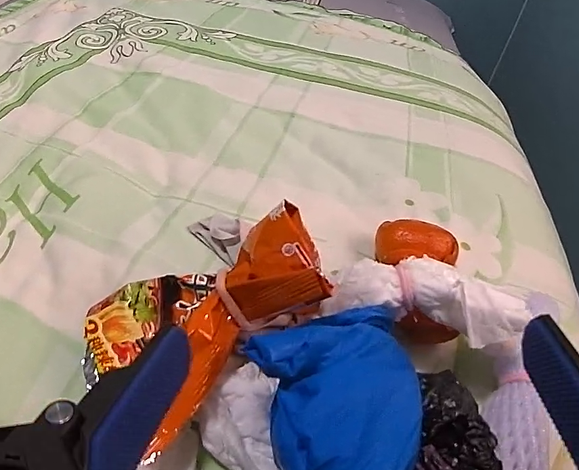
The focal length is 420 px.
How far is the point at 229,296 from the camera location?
0.602 ft

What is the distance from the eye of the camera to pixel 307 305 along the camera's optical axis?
0.597 feet

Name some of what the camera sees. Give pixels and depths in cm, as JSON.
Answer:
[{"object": "blue bag", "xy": [349, 418], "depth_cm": 13.3}, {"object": "black bag", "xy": [453, 452], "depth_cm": 14.5}]

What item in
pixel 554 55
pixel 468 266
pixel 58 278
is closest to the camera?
pixel 58 278

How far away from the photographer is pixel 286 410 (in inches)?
5.33

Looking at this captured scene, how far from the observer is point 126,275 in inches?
9.88

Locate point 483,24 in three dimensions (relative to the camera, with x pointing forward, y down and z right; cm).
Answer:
(142.1, -87.3, 77.7)

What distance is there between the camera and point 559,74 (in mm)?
1007

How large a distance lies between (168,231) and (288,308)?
0.466 ft

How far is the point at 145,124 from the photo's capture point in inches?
15.15

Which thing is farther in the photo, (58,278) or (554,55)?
(554,55)

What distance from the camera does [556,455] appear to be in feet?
0.63

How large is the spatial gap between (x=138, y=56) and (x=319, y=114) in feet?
0.84

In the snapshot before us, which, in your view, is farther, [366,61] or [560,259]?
[366,61]

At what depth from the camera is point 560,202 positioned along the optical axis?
2.979 feet

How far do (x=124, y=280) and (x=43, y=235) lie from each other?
0.270 feet

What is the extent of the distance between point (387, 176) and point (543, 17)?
1328 mm

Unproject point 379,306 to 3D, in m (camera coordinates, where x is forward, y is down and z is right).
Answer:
(0.200, 0.036, 0.044)
